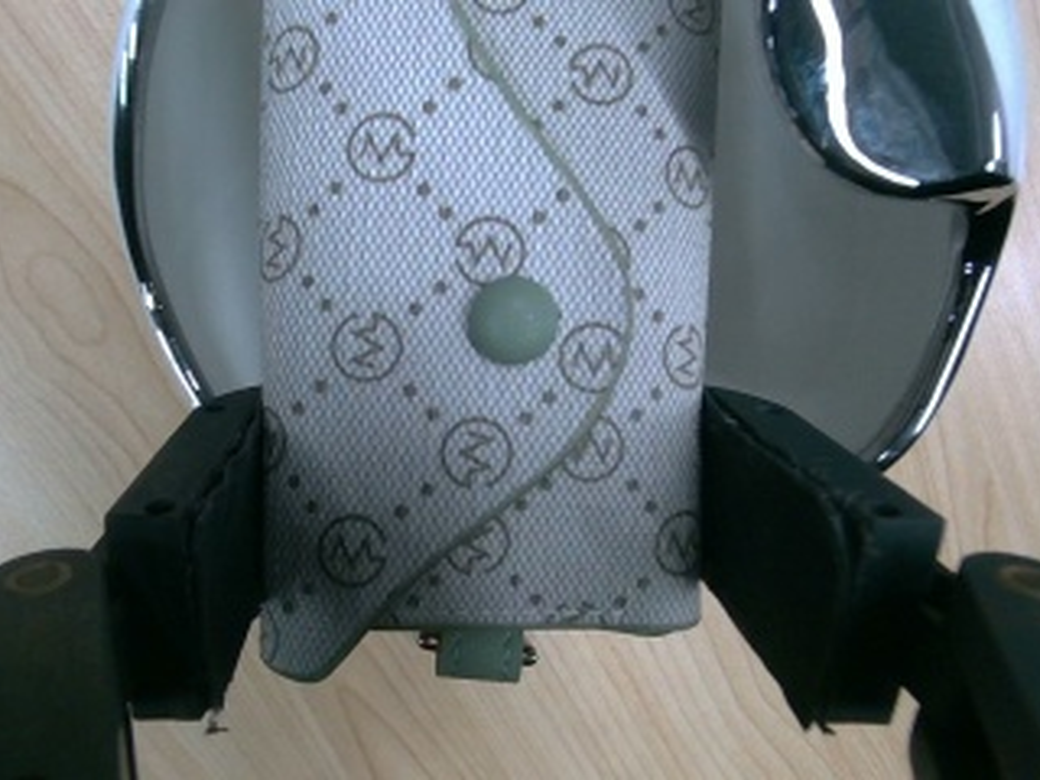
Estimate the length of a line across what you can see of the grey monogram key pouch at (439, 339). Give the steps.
True size ~ 5.3 cm
Endpoints: (264, 339), (703, 339)
Size in the image = 703 - 264 = 439 px
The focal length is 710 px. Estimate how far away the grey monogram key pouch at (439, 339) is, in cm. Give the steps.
Depth = focal length * true size / size in the image = 710 * 5.3 / 439 = 8.6 cm
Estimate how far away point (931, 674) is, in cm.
6.4
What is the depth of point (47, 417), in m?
0.177
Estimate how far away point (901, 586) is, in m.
0.064
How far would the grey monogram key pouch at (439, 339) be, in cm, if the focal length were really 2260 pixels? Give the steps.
Depth = focal length * true size / size in the image = 2260 * 5.3 / 439 = 27.3 cm
